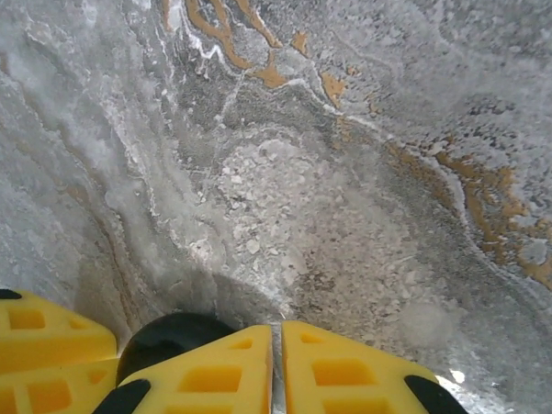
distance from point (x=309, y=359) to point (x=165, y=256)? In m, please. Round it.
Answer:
0.06
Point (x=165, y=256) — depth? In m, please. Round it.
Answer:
0.11
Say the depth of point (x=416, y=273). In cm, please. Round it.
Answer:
8
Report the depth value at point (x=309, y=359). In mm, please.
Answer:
71
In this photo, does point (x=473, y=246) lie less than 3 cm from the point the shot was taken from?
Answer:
No.
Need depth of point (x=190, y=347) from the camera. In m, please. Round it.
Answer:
0.10
